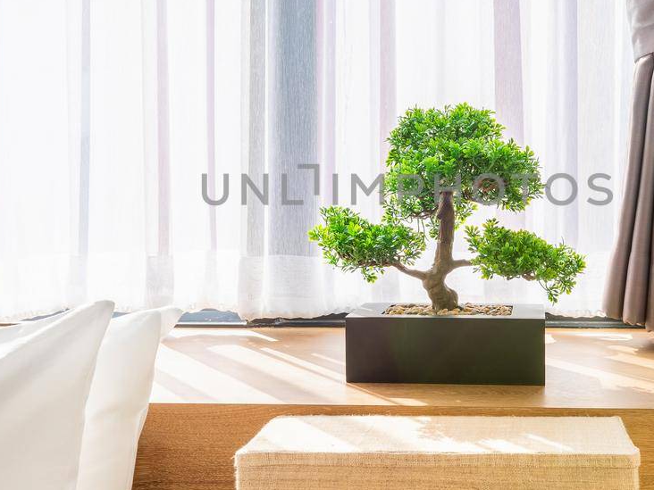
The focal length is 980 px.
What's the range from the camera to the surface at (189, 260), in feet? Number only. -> 4.9
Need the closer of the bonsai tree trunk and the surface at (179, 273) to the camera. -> bonsai tree trunk
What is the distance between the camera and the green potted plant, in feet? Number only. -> 3.9
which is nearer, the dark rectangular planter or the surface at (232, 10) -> dark rectangular planter
